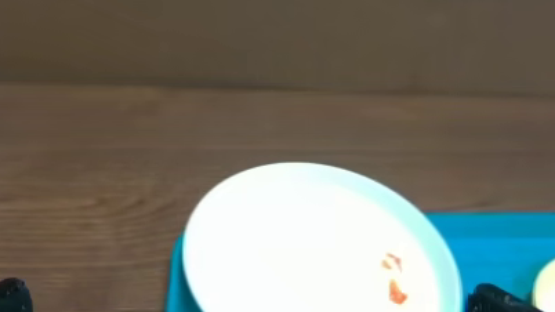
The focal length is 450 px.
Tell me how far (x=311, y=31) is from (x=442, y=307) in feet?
1.33

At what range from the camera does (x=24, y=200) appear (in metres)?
0.37

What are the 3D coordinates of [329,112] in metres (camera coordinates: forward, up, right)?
(0.579, 0.056, 0.065)

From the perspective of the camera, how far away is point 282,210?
363mm

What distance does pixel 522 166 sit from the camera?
499mm

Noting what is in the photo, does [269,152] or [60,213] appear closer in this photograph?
[60,213]

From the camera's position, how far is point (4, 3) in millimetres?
525

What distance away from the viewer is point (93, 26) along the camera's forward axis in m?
0.56

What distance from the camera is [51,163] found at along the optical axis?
41.9 cm

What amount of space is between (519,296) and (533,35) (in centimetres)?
44.8

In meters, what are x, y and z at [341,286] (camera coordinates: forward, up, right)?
(0.310, -0.088, 0.043)

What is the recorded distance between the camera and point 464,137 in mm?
549

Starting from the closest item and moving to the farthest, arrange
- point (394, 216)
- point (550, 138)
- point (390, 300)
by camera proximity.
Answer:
point (390, 300)
point (394, 216)
point (550, 138)

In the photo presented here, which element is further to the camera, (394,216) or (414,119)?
(414,119)

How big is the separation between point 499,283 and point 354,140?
0.22 meters

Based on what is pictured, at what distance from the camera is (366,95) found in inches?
25.06

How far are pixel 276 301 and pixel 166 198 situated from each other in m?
0.15

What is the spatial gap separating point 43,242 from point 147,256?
8.0 centimetres

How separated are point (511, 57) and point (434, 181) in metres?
0.32

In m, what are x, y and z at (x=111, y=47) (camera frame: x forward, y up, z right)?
(0.574, 0.143, -0.219)

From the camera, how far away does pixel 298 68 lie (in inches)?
24.54

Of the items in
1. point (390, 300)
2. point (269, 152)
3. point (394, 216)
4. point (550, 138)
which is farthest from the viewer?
point (550, 138)

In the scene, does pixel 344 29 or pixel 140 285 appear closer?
pixel 140 285
